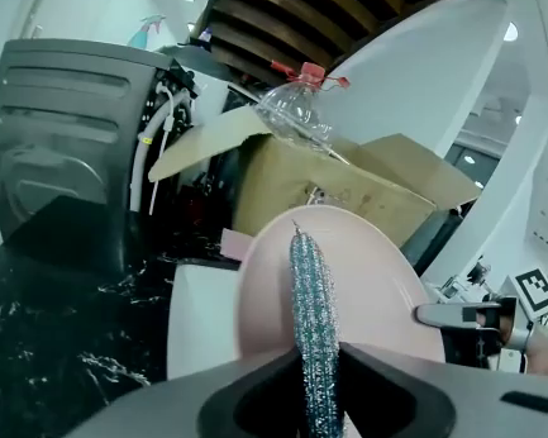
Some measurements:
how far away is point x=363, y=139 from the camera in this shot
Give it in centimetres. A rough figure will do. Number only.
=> 115
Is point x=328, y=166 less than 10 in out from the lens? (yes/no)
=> no
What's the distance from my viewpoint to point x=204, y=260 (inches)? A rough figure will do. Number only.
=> 12
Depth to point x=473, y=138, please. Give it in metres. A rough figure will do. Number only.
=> 3.24
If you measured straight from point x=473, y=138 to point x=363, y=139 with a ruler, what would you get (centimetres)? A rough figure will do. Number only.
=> 530
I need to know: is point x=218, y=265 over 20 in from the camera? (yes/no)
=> no
